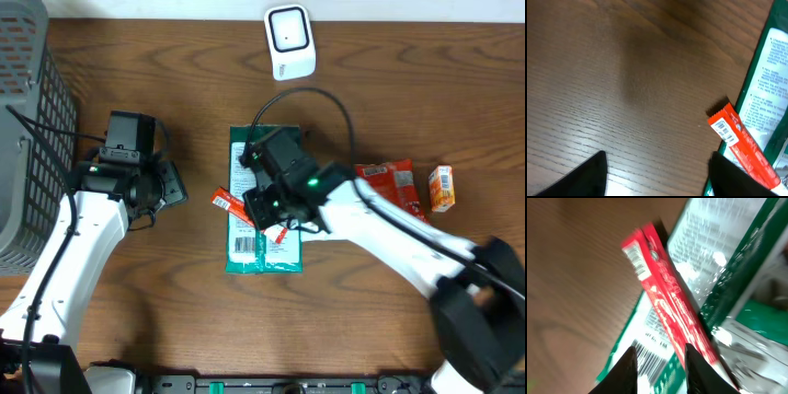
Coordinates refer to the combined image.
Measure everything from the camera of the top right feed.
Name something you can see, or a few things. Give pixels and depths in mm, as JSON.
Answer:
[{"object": "stick", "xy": [742, 144], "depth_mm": 198}]

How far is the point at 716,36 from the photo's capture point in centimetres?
19.6

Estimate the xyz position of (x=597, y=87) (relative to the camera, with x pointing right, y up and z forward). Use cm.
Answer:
(-6.3, 1.0, 18.3)

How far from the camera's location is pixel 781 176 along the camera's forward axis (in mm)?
220

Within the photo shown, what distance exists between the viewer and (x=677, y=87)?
0.197m

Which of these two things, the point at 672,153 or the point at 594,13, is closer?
the point at 594,13

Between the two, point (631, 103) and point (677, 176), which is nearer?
point (631, 103)

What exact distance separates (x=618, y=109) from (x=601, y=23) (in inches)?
3.50

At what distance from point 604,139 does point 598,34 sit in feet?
0.362

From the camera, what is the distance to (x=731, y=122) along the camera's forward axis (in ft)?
0.636

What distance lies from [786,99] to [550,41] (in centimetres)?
26.3

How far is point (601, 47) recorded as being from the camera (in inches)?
7.02

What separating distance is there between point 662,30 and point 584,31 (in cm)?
7.8

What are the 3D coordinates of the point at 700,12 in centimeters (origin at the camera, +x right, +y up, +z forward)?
(4.6, 9.2, 19.0)

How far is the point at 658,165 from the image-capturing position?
20.6cm

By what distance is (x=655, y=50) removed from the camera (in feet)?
0.615

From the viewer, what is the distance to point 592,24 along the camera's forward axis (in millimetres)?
174
